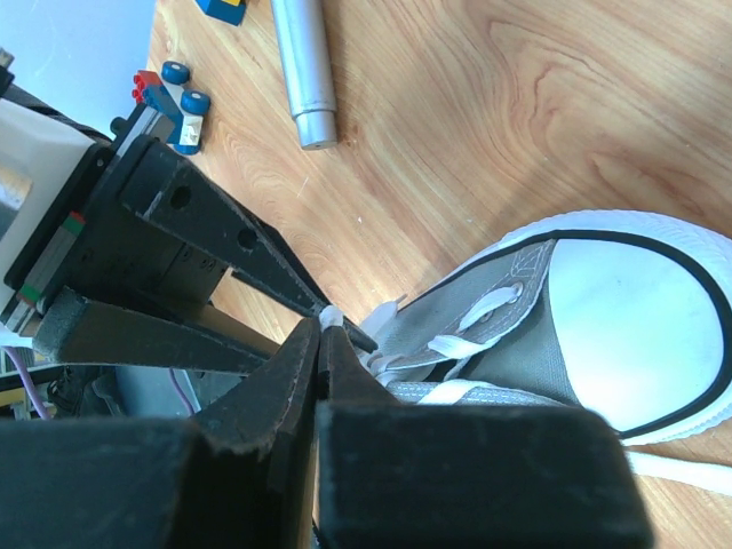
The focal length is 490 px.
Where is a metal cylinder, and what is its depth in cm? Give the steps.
Position in the image: (317, 85)
Opposite edges: (284, 76), (330, 69)
Apparent span = √((330 - 284)² + (76 - 69)²) = 47 px
Actual span ≈ 3.0 cm
Depth = focal length · actual span / apparent span = 490 · 3.0 / 47 = 31.3 cm
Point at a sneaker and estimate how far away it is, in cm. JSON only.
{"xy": [614, 313], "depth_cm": 16.0}
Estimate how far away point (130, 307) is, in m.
0.158
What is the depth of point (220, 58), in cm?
46.7
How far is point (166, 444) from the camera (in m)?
0.035
